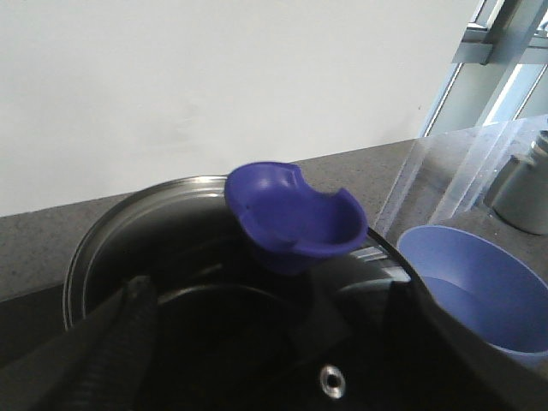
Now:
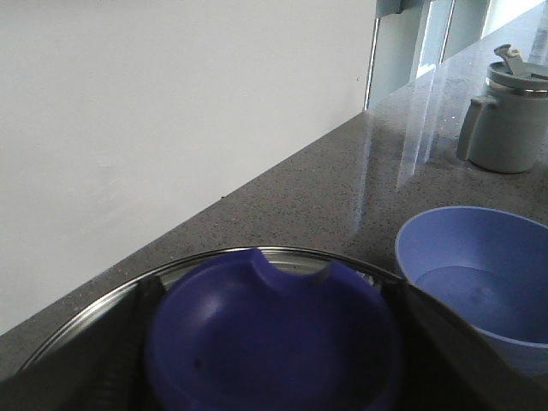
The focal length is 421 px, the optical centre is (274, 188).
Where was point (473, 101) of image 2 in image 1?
[512, 157]
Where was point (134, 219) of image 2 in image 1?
[197, 155]
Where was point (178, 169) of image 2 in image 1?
[243, 128]
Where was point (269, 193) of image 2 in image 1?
[308, 176]
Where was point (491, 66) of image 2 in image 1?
[541, 132]
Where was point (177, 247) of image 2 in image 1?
hidden
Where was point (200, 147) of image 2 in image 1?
[266, 117]
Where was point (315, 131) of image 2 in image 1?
[365, 140]
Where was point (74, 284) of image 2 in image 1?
[137, 188]
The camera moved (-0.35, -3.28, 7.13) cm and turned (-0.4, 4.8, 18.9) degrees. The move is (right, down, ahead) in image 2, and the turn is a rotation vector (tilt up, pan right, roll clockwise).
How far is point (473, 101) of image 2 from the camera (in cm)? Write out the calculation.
Match in image 1: (512, 157)
Lens distortion: small
Without the rotation = (512, 157) rotated by (0.4, -4.8, -18.9) degrees = (446, 89)
Parallax in x = 446 - 473 = -27 px
Pixels from centre = 446 - 274 = 172 px
Depth = (focal length * move right - pixels from centre * move ahead) / parallax = (421 * (-0.35) - 172 * 7.13) / (-27) = (-147.35 - 1226.36) / (-27) = -1373.71 / (-27) = 50.9 cm
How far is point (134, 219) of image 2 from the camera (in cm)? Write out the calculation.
Match in image 1: (197, 155)
Lens distortion: small
Without the rotation = (197, 155) rotated by (0.4, -4.8, -18.9) degrees = (153, 185)
Parallax in y = 185 - 219 = -34 px
Pixels from centre = 185 - 188 = -3 px
Depth = (focal length * move down - pixels from centre * move ahead) / parallax = (421 * (-3.28) - (-3) * 7.13) / (-34) = (-1380.88 - (-21.39)) / (-34) = -1359.49 / (-34) = 40.0 cm
